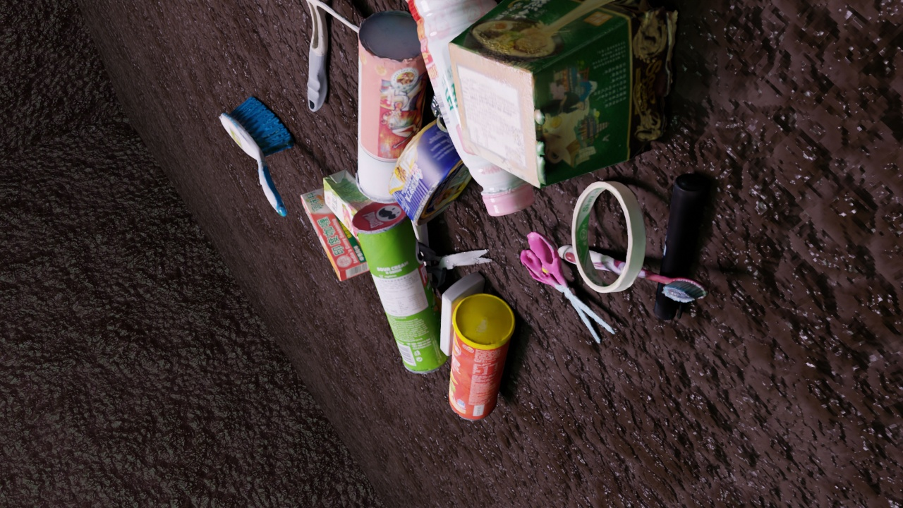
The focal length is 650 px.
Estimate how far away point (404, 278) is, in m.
0.791
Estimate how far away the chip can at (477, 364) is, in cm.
81.9
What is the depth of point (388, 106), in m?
0.639
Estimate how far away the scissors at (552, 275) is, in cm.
61.9
